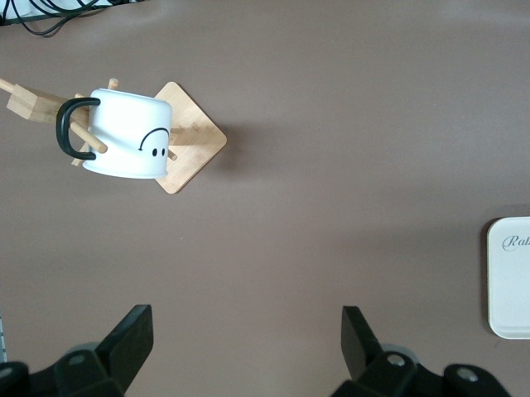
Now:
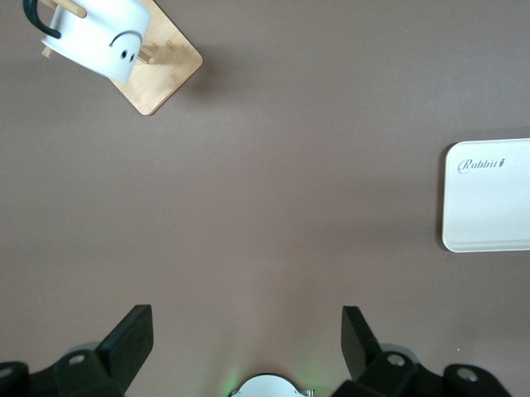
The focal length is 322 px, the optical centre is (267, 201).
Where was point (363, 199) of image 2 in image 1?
[396, 278]
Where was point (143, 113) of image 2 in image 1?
[169, 192]
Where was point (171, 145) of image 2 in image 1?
[196, 222]
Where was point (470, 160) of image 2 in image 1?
[517, 237]
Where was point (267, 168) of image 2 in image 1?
[293, 245]
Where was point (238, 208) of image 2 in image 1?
[263, 286]
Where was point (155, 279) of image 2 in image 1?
[179, 357]
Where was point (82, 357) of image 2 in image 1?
on the gripper
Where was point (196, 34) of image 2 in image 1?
[221, 114]
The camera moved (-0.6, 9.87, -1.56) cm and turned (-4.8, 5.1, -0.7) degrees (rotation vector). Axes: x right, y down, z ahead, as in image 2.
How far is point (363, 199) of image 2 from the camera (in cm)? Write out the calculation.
In image 1: (396, 278)
Lens distortion: small
Corrected for the turn = (396, 278) rotated by (4.8, -5.1, 0.7) degrees = (361, 249)
Disparity in y = 249 - 199 = 50 px
Pixels from centre = 249 - 201 = 48 px
Depth = (focal length * move down - pixels from centre * move ahead) / disparity = (322 * 9.87 - 48 * (-1.56)) / 50 = (3178.14 - (-74.88)) / 50 = 3253.02 / 50 = 65.1 cm
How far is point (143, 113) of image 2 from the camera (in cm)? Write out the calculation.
In image 1: (169, 192)
Lens distortion: small
Corrected for the turn = (169, 192) rotated by (4.8, -5.1, 0.7) degrees = (136, 163)
Disparity in y = 163 - 113 = 50 px
Pixels from centre = 163 - 201 = -38 px
Depth = (focal length * move down - pixels from centre * move ahead) / disparity = (322 * 9.87 - (-38) * (-1.56)) / 50 = (3178.14 - 59.28) / 50 = 3118.86 / 50 = 62.4 cm
